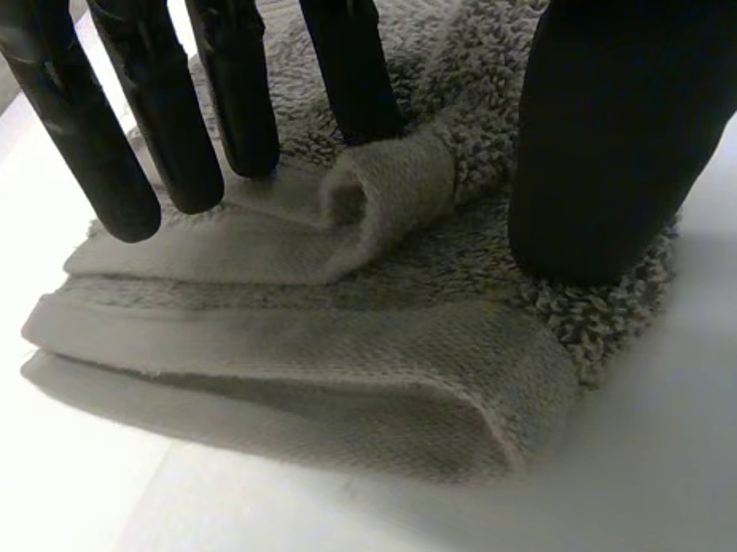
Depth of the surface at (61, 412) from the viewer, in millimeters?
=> 193 millimeters
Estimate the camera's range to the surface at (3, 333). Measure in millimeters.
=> 259 millimeters
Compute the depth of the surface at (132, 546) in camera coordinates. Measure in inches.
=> 5.5 inches
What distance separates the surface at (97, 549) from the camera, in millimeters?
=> 147 millimeters
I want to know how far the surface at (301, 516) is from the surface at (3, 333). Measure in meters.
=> 0.200 meters
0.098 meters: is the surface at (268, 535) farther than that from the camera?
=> yes
